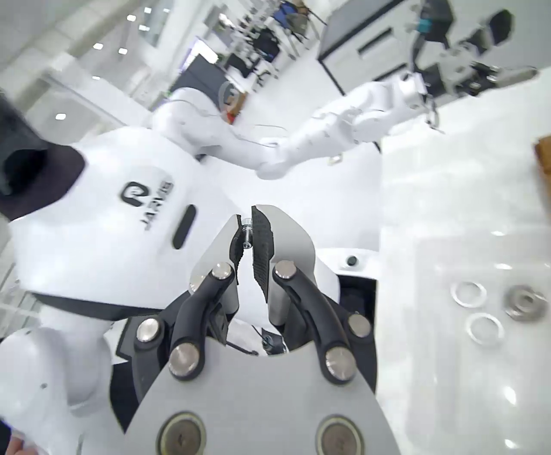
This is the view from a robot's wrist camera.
Input: the surface at (x=82, y=7) further from lens than the surface at (x=272, y=302)
(Y/N)
Output: Y
Input: the surface at (x=372, y=350) further from lens than the surface at (x=360, y=47)
(Y/N)
Output: N
Input: the surface at (x=467, y=295) further from lens than the surface at (x=219, y=96)
(Y/N)
Output: N
Input: Check: the surface at (x=101, y=214) nearer than 50 centimetres to camera? (Y/N)
Output: Y
